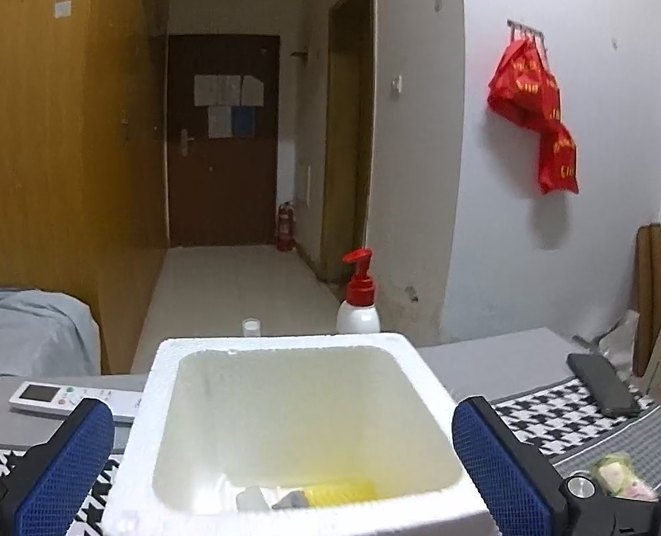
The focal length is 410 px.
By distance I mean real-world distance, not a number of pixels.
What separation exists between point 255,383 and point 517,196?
148.9 centimetres

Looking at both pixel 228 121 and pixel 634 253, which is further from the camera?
pixel 228 121

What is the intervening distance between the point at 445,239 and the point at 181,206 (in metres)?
2.84

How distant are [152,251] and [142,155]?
0.71 metres

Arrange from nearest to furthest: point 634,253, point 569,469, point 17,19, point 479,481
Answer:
point 479,481
point 569,469
point 17,19
point 634,253

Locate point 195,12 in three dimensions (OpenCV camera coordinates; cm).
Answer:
(-117.8, -240.2, 311.5)

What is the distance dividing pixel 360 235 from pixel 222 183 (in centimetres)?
181.1

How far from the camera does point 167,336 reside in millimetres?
2118

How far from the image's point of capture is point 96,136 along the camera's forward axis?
1.24 metres

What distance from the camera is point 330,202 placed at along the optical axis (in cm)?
290.2

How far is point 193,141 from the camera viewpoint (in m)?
3.50

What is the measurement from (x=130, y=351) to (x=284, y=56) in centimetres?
301.1

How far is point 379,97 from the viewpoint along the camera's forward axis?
1.97 meters

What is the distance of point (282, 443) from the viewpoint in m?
0.30

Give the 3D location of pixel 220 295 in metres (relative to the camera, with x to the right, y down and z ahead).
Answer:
(-0.748, 0.190, 2.720)

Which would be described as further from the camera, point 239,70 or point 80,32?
point 239,70

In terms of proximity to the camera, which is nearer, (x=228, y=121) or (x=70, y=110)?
(x=70, y=110)

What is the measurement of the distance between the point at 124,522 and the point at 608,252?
2.26m

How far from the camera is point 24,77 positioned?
3.113 ft

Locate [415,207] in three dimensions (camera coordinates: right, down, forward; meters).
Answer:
(0.368, -0.257, 1.716)

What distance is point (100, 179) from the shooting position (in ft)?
4.36

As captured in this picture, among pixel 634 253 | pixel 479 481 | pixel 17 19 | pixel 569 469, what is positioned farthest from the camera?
pixel 634 253

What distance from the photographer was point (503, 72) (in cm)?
124.3
